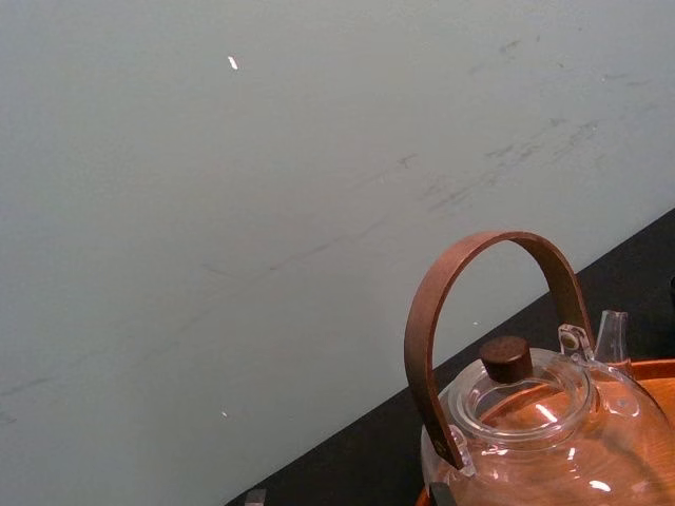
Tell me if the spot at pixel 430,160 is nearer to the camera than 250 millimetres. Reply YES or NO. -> NO
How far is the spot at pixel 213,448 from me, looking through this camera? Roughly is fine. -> About 411 millimetres
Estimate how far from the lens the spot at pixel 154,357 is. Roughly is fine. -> About 381 millimetres
